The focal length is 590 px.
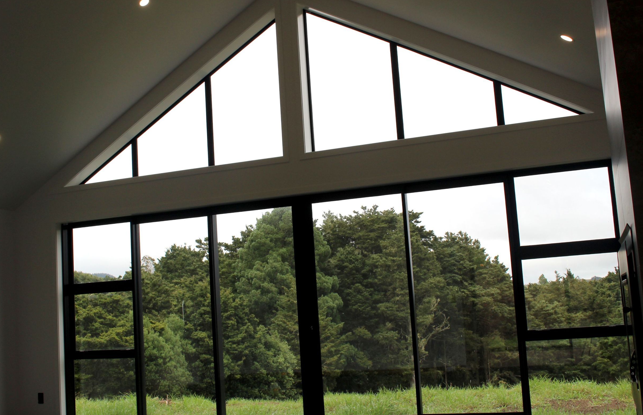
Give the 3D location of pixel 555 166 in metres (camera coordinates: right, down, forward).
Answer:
(2.22, -0.39, 5.62)

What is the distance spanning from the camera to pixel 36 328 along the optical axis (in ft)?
23.3

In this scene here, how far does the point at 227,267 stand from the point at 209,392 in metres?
1.37

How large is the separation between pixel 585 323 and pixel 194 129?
461 centimetres

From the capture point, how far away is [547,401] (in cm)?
547

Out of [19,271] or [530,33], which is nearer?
[530,33]

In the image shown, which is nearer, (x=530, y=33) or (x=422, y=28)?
(x=530, y=33)

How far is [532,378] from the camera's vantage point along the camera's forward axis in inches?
216

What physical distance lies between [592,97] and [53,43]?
5016mm

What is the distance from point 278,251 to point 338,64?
7.04 feet

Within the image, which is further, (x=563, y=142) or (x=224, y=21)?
(x=224, y=21)

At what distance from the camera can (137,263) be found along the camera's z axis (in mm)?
6885

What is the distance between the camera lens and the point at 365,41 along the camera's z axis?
639 cm

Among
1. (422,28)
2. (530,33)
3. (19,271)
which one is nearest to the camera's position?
(530,33)

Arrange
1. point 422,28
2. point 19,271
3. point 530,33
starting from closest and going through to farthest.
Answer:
point 530,33, point 422,28, point 19,271

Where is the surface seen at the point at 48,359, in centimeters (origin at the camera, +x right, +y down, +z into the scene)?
(-328, 182, 699)

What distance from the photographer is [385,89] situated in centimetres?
626

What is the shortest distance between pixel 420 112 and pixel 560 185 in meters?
1.54

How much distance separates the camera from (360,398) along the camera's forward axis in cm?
588

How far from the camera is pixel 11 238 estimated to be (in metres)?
7.34

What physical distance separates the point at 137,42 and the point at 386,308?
147 inches

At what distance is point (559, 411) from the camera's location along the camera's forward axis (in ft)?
17.9

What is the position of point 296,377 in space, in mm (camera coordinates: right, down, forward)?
(-263, 1769, 6098)
